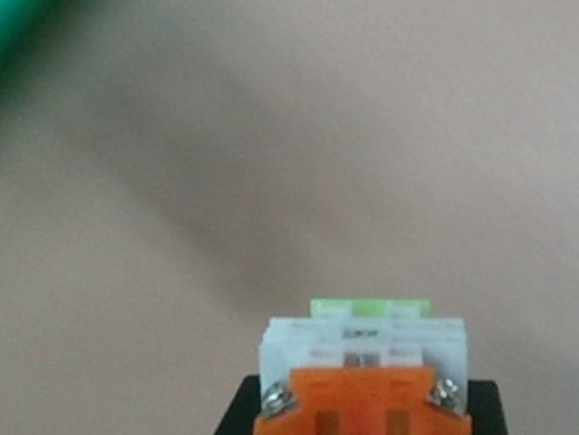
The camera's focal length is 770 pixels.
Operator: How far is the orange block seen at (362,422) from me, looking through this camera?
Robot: About 12.4 cm
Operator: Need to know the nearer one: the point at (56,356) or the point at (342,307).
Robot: The point at (342,307)
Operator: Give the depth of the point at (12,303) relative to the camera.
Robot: About 27.3 cm
